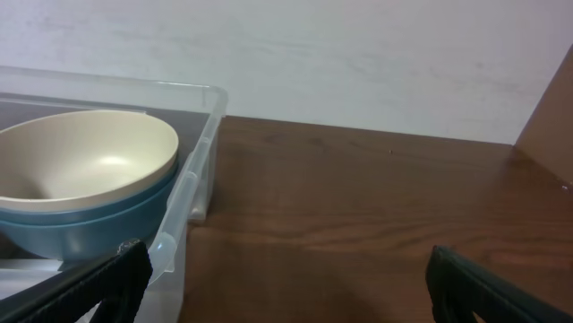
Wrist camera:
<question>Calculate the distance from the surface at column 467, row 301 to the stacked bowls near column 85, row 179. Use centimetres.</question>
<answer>35.4 cm</answer>
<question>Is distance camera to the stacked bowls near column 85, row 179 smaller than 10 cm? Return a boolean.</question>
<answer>false</answer>
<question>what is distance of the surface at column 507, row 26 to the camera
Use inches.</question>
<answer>20.7 in</answer>
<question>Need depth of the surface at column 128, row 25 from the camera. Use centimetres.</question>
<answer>51.7 cm</answer>
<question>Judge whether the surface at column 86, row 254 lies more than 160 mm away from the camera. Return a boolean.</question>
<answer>true</answer>
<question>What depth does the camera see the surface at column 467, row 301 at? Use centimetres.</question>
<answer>7.5 cm</answer>
